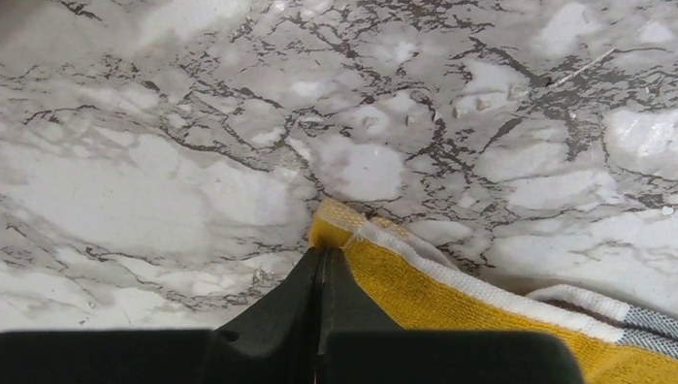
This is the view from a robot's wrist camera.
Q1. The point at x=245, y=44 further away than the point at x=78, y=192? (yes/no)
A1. No.

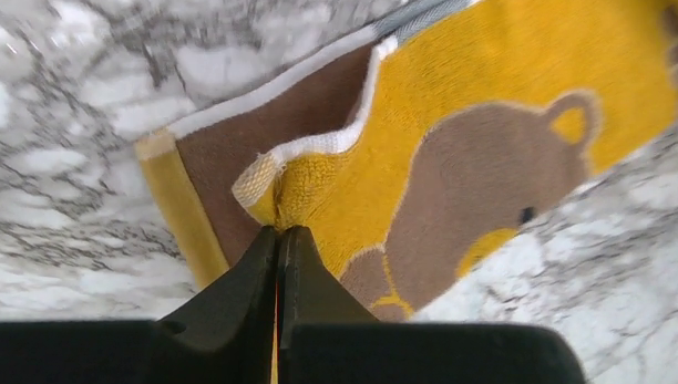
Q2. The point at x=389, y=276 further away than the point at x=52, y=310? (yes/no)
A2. Yes.

